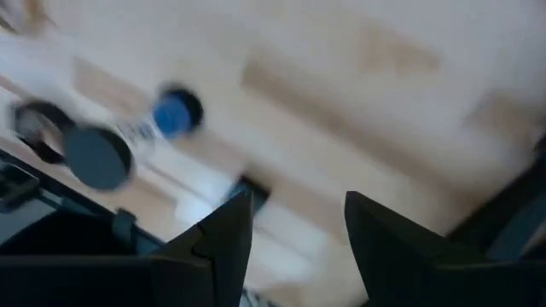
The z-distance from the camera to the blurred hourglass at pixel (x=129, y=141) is 17.0 cm.
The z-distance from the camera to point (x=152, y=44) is 22.7 cm.
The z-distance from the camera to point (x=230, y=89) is 22.7 cm.
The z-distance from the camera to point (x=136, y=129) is 19.7 cm.
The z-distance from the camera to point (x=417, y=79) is 18.7 cm.
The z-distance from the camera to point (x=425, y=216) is 23.2 cm.
